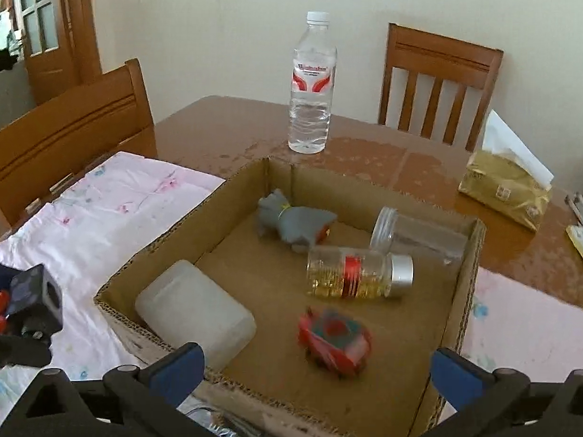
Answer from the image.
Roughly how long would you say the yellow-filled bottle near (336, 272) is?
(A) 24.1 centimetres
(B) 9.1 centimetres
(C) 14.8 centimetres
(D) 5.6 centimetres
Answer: B
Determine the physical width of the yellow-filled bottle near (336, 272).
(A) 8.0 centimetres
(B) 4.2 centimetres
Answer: B
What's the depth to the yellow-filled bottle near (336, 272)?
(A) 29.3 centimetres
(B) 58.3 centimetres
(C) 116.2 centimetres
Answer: A
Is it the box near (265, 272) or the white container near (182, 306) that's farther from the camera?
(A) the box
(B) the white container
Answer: A
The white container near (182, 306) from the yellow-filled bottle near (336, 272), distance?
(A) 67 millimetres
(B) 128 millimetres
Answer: B
